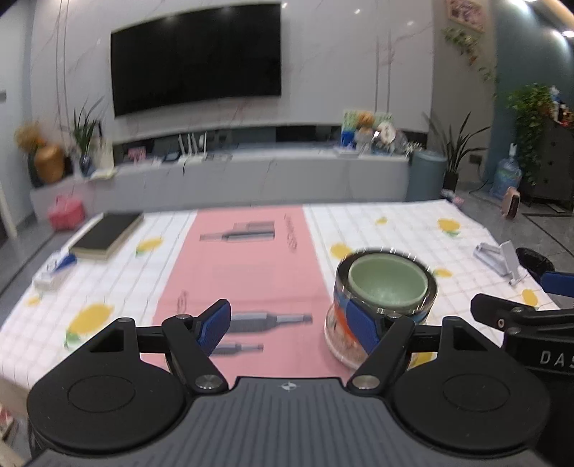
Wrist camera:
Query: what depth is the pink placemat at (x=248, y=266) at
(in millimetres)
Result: 511 mm or so.
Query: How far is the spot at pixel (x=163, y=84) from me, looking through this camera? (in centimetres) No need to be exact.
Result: Its depth is about 140 cm.
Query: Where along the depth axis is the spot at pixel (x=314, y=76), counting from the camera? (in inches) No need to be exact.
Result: Its depth is about 61 in.
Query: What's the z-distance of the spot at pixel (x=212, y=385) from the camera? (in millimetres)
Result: About 58 mm from the camera.
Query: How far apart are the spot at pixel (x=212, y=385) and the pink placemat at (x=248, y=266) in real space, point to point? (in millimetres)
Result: I get 457 mm.
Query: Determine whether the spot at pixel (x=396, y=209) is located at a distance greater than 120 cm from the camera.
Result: no
